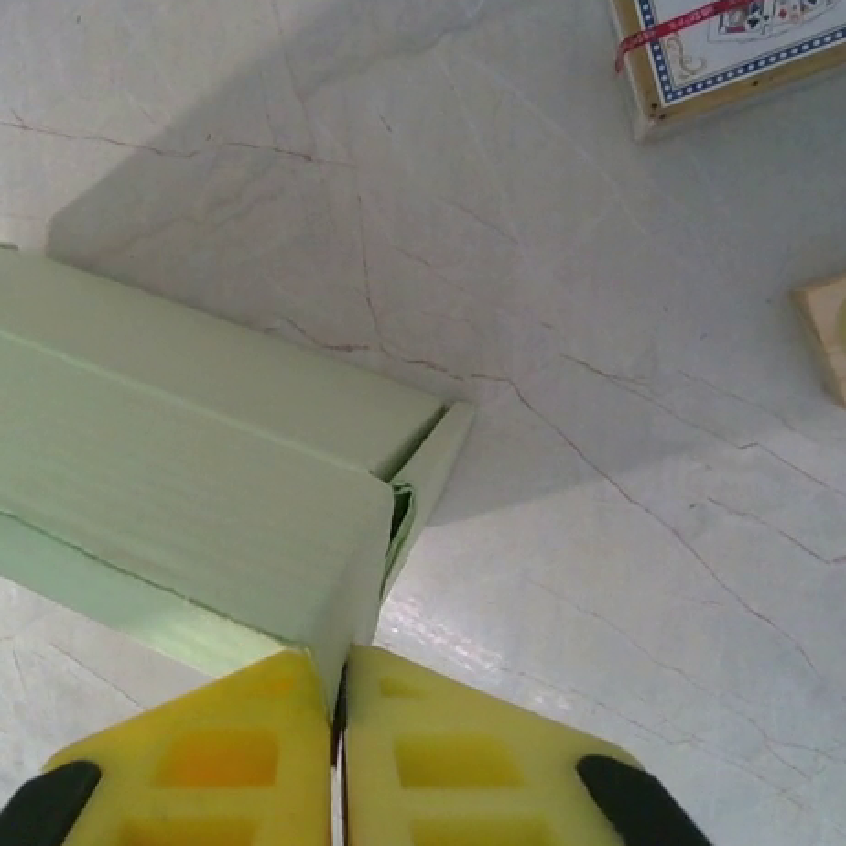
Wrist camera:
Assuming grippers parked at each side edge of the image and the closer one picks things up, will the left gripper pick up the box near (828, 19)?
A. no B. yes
A.
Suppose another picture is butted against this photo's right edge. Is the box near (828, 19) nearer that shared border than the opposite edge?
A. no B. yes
B.
